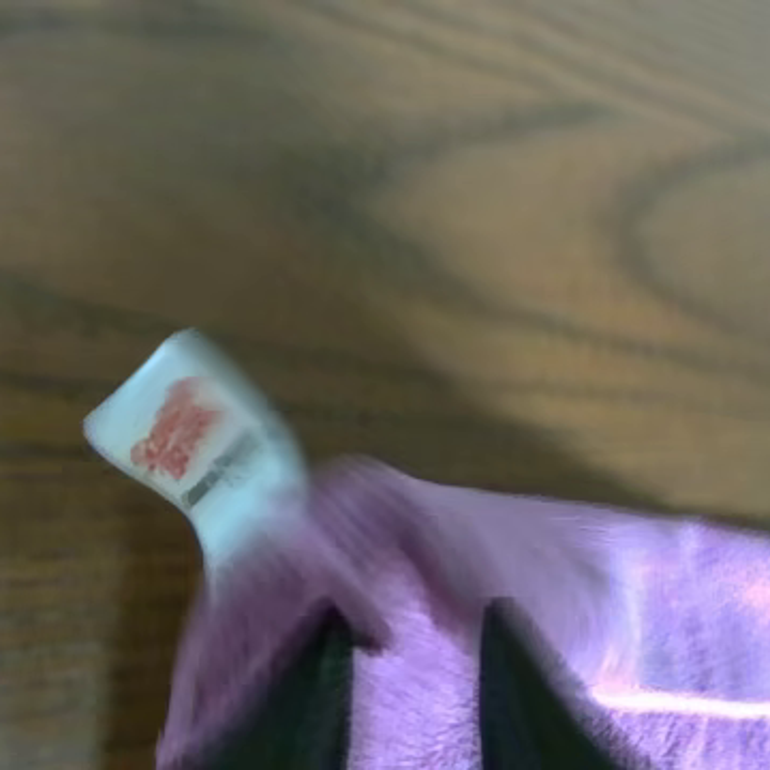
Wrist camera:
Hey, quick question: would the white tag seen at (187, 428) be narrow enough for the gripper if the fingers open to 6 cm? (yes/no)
yes
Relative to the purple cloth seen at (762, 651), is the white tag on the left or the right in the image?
left
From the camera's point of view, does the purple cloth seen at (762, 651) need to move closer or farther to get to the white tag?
closer
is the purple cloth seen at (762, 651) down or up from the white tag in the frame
down
